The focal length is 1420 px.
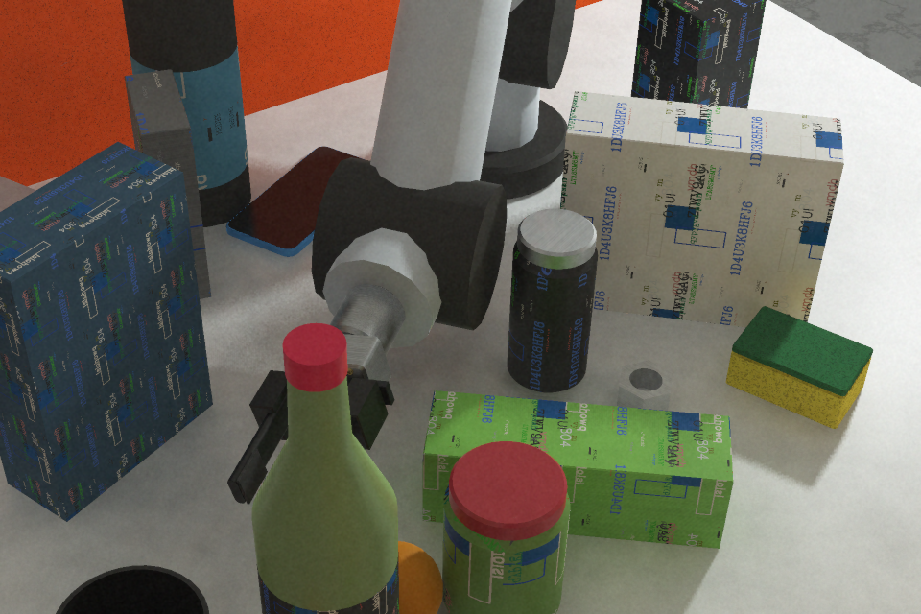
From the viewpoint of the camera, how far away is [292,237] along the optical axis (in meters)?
1.212

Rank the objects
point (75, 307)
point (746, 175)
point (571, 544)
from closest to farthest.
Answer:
point (75, 307)
point (571, 544)
point (746, 175)

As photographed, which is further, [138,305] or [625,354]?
[625,354]

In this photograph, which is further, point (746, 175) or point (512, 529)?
point (746, 175)

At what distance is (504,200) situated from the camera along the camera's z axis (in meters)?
1.056

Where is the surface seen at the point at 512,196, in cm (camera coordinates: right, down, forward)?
(4.7, -9.9, 127.0)

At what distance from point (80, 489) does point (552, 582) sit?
33.3 cm

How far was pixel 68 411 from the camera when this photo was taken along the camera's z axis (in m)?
0.927

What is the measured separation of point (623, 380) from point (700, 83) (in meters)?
0.271

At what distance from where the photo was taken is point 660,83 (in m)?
1.198

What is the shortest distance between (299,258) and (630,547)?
0.403m

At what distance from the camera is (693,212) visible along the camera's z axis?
1.082 metres

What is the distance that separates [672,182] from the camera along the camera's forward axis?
42.05 inches

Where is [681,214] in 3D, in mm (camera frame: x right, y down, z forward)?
(169, -71, 1085)

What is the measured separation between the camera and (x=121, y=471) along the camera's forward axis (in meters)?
1.001

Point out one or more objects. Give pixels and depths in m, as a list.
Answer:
- jar [505, 531]: 0.836 m
- sponge [798, 366]: 1.050 m

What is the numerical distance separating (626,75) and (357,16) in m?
0.310

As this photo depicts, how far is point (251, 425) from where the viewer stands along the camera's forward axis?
104.8 cm
